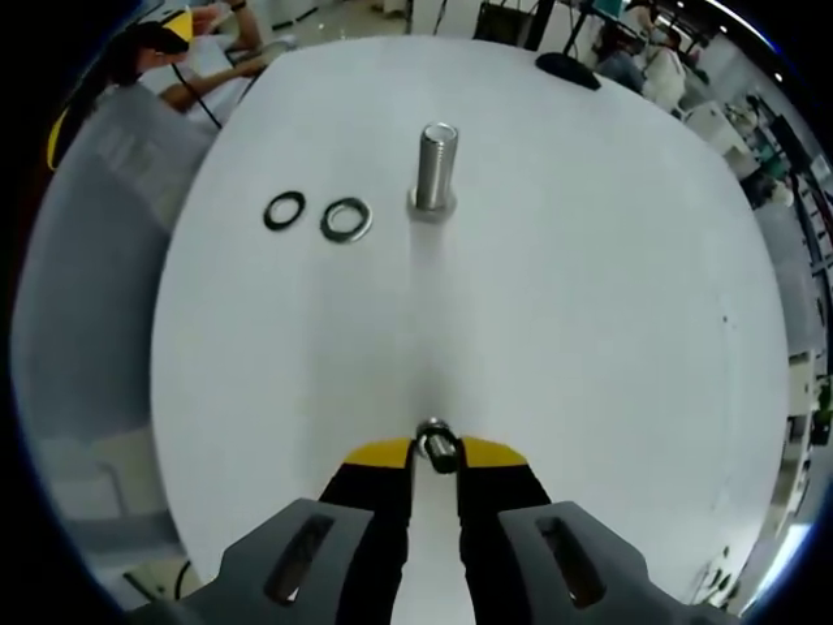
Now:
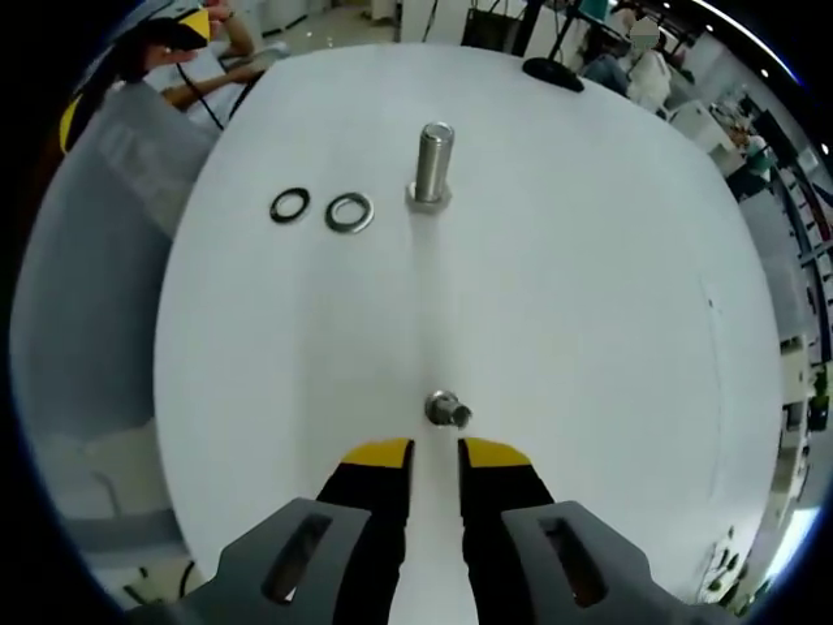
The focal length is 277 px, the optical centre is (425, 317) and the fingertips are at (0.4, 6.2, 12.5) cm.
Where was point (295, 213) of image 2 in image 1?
[290, 219]
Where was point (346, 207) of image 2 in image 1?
[343, 214]
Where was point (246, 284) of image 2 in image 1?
[240, 295]
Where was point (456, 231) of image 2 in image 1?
[460, 238]
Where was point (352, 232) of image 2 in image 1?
[349, 241]
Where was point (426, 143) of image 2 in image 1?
[427, 146]
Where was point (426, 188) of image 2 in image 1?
[428, 194]
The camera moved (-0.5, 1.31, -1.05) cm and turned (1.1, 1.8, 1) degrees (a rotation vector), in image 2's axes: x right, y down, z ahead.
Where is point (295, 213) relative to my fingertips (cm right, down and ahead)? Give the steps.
Match in image 1: (290, 219)
Lens distortion: large, but it has little effect on this depth
Corrected for the turn = (290, 219) rotated by (-1.1, -1.8, -1) degrees = (278, 226)
Parallax in x = 278 - 295 = -17 px
Pixels from centre = 278 - 425 = -147 px
Depth = (focal length * move right - pixels from centre * move ahead) / parallax = (277 * (-0.5) - (-147) * (-1.05)) / (-17) = (-138.5 - 154.35) / (-17) = -292.85 / (-17) = 17.2 cm
Right of the camera ≈ -9.3 cm
Down from the camera ≈ -7.5 cm
From the fingertips = (right, down, depth) - fingertips = (-9.3, -7.5, 17.2) - (0.4, 6.2, 12.5) = (-9.7, -13.7, 4.7) cm
Would closing now pinch that exact spot? no
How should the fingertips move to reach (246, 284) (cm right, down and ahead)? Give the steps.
Match in image 1: (240, 295)
Lens distortion: too large to triangulate
Depth ≈ 16.3 cm
Right of the camera ≈ -12.5 cm
Down from the camera ≈ -2.3 cm
From the fingertips = (right, down, depth) - fingertips = (-12.5, -2.3, 16.3) - (0.4, 6.2, 12.5) = (-12.9, -8.5, 3.8) cm
Would closing now pinch that exact spot? no
